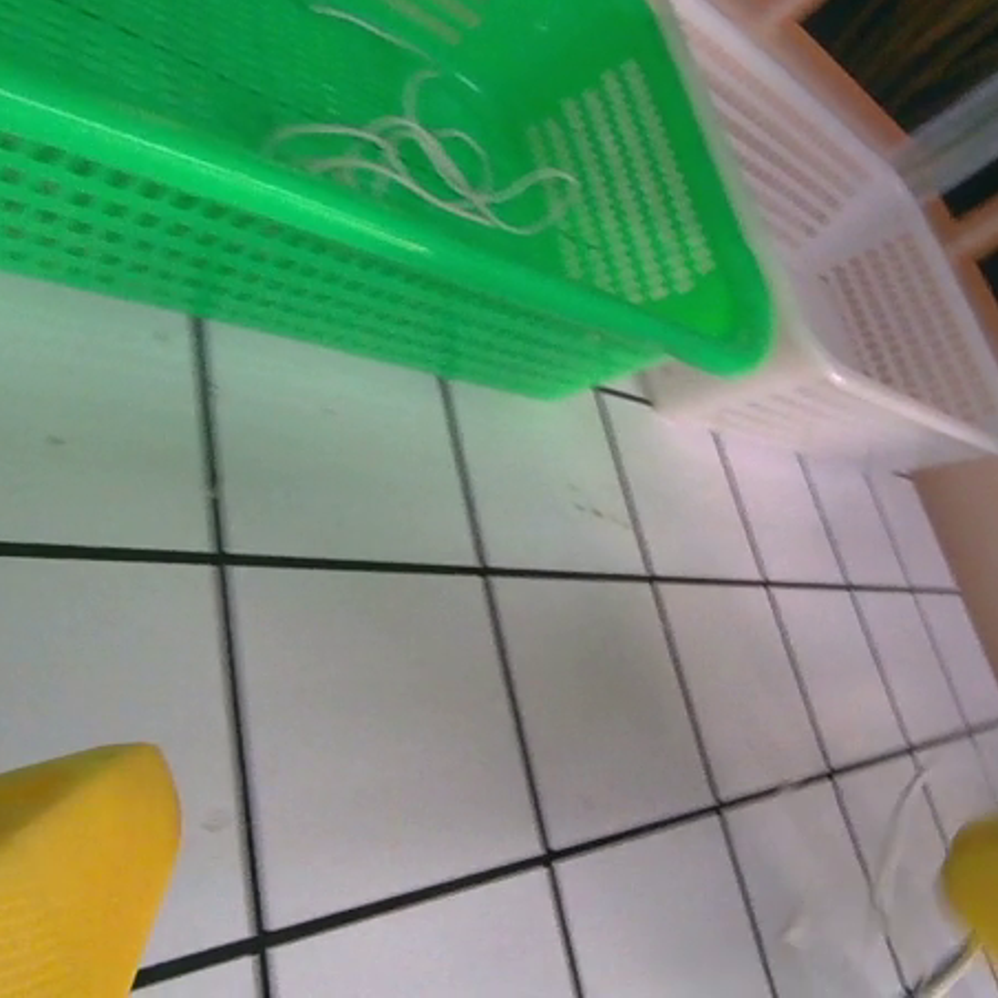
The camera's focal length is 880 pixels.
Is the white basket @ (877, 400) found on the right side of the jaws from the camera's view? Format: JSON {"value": true}
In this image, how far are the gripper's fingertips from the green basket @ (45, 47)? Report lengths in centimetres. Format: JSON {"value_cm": 30.3}
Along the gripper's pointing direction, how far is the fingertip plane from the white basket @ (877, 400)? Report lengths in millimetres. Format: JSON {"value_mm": 309}
